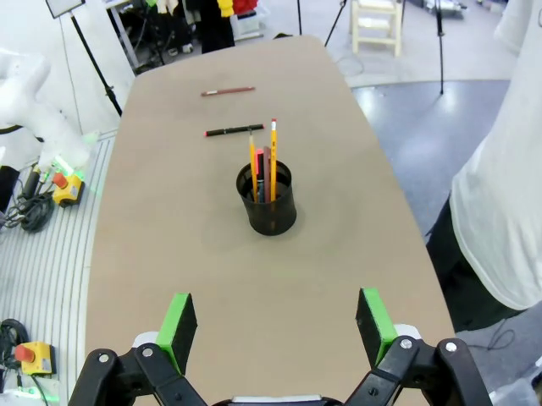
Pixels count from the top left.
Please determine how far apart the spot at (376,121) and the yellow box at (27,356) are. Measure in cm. 211.0 cm
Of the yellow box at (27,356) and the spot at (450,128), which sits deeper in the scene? the spot at (450,128)
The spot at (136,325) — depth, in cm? 44.9 cm
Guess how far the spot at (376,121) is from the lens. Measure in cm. 190.3 cm
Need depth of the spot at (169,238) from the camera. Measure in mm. 530 mm
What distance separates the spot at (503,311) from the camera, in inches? 20.4 in
